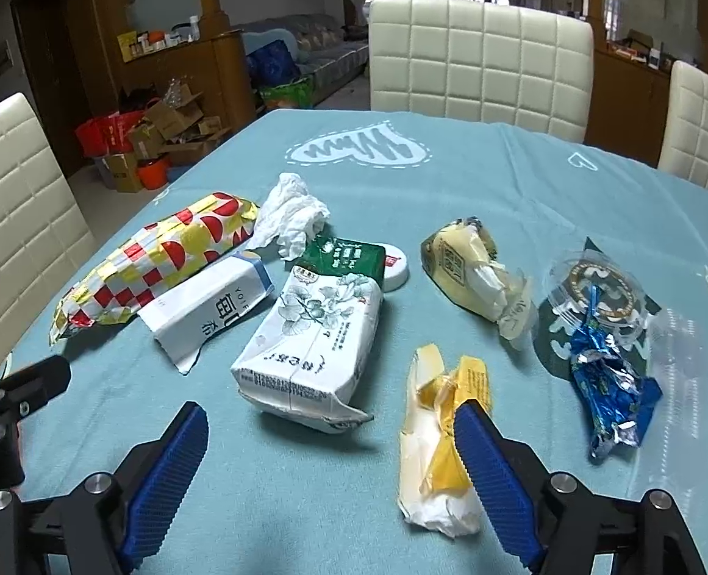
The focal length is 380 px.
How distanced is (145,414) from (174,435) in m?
0.12

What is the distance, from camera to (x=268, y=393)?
6.27 inches

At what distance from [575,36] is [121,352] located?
0.74m

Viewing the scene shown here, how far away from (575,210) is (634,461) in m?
0.25

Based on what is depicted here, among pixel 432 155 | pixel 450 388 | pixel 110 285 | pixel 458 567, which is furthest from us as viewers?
pixel 432 155

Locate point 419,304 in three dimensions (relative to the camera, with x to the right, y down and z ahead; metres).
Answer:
(0.042, 0.011, 0.239)

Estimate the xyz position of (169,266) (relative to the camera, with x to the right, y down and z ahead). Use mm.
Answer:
(-133, -17, 250)

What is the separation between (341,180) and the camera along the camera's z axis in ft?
1.20

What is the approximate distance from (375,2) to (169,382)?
0.66m

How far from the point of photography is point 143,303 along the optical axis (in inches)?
9.61

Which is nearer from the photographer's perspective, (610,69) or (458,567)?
(458,567)

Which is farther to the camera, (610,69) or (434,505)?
(610,69)

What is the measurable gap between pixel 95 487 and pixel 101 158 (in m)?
2.78

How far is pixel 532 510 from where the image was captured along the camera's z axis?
64 mm

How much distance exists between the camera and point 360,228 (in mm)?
301

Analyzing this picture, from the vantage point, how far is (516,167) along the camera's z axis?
0.39 meters

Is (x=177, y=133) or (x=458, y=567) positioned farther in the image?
(x=177, y=133)

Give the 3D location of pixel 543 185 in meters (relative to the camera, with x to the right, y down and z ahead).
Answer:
(0.203, -0.112, 0.357)

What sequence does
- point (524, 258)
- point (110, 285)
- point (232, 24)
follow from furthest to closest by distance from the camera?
1. point (232, 24)
2. point (524, 258)
3. point (110, 285)

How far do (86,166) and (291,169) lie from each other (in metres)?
3.62

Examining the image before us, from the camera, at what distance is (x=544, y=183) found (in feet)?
1.18

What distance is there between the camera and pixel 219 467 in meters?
0.16

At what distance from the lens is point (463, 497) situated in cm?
12.7
